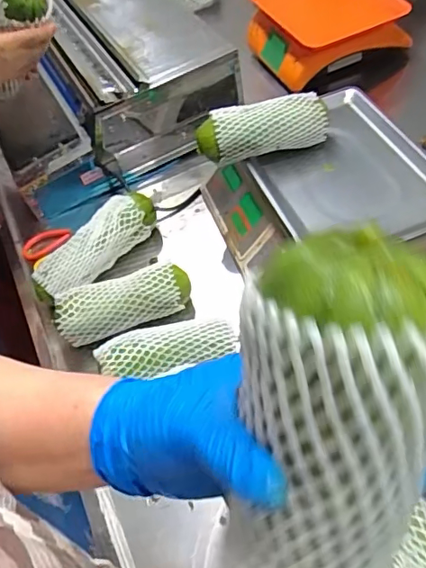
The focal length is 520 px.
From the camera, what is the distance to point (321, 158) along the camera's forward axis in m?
0.893

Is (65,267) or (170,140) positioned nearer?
(65,267)

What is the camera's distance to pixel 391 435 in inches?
6.77

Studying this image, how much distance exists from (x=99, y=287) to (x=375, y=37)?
748mm

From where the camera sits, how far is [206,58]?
2.934 ft

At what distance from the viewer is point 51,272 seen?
0.781 meters

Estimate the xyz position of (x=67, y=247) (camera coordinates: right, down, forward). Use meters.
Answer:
(-0.221, -0.055, 0.794)

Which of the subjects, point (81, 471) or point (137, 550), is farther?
point (137, 550)

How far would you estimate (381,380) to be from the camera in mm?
163

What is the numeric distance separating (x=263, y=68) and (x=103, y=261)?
619mm

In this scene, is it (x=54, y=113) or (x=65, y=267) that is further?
(x=54, y=113)

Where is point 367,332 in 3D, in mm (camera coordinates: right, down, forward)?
(47, 15, 158)

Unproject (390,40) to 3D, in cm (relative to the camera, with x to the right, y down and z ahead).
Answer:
(36.5, -50.1, 105.6)

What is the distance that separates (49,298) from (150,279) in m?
0.166

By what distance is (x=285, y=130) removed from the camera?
0.777 m

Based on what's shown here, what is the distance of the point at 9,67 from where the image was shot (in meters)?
0.746

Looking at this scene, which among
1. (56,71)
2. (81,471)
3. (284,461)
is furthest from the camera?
(56,71)

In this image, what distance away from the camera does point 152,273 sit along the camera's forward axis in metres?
0.748

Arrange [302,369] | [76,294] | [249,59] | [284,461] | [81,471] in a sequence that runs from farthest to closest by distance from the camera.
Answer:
[249,59] → [76,294] → [81,471] → [284,461] → [302,369]

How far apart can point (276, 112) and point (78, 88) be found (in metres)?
0.400

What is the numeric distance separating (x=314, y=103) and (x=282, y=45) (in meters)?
0.374

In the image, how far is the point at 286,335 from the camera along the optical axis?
0.171 meters
